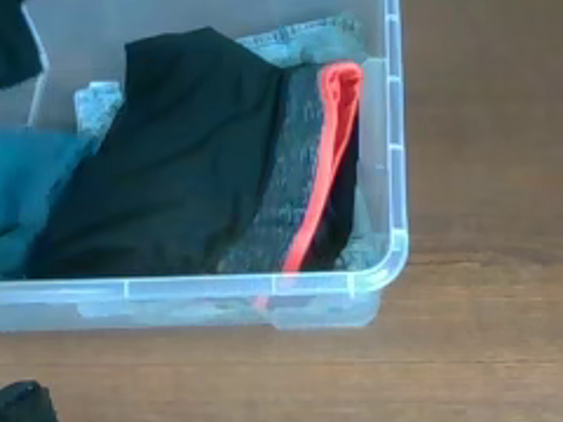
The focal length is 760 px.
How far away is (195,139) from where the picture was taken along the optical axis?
533mm

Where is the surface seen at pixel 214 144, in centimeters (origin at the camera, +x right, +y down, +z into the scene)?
(-4.3, -4.6, 53.0)

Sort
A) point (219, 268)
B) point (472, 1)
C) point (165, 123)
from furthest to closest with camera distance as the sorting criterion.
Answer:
point (472, 1)
point (165, 123)
point (219, 268)

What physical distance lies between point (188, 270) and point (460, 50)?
31.4 centimetres

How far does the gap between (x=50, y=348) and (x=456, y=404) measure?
0.28 m

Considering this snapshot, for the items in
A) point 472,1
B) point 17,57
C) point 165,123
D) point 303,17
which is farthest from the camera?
point 472,1

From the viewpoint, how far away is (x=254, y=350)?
555 mm

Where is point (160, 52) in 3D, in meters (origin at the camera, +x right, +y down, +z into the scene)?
(-0.088, -0.119, 0.587)

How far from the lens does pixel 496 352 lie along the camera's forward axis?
52.8cm

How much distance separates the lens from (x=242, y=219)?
1.656 ft

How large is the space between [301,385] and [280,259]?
0.11m

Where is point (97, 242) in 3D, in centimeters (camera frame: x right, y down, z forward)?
(-11.2, 1.9, 51.0)

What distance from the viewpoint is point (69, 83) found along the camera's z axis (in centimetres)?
67.0

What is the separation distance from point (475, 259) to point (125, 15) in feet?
1.11

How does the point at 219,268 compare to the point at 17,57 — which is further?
the point at 219,268

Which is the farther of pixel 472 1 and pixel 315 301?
pixel 472 1

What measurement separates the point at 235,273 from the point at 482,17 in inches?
13.39

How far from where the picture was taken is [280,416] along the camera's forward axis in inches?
20.96

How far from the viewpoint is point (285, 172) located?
51.6 cm

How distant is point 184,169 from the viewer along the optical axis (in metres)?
0.52

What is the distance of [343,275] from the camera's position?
1.380 feet

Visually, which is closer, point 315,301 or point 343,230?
point 315,301

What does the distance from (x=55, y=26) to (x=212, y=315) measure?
289mm
